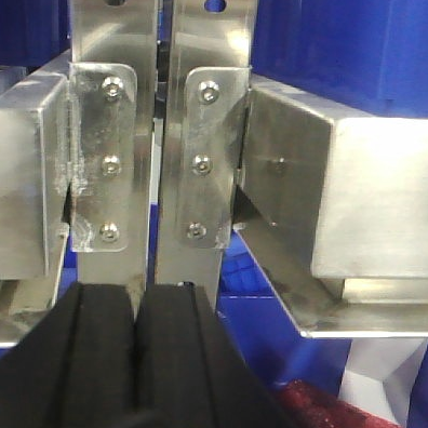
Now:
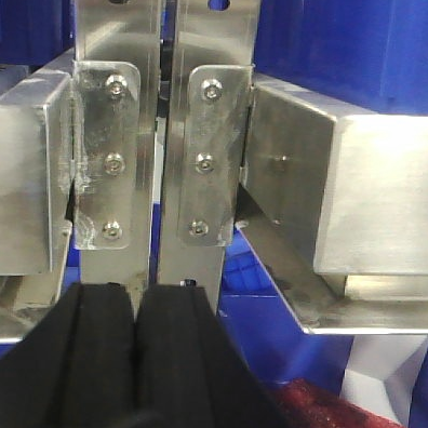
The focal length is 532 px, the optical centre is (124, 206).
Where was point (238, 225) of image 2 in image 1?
[236, 227]
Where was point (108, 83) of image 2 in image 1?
[105, 85]
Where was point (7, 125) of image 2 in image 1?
[1, 129]
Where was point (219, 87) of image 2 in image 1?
[216, 88]
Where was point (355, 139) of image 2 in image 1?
[352, 142]
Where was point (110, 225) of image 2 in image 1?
[107, 227]
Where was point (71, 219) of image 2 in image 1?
[68, 222]
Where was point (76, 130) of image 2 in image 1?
[72, 132]
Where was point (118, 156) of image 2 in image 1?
[115, 158]
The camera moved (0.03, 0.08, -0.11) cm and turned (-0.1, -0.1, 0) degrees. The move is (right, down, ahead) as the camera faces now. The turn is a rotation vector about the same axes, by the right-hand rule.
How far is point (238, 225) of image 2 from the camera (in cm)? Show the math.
Match in image 1: (236, 227)
Lens distortion: small
With the camera's turn undone = (236, 227) rotated by (0.1, 0.1, 0) degrees = (237, 226)
Disparity in x = 237 - 238 = -1 px, too small to triangulate
Depth by eye ≈ 37.1 cm
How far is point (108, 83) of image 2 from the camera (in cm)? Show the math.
Match in image 1: (105, 85)
Lens distortion: small
With the camera's turn undone = (105, 85) rotated by (0.1, 0.1, 0) degrees = (106, 84)
Disparity in x = 106 - 108 = -2 px, too small to triangulate
Depth by eye ≈ 27.9 cm
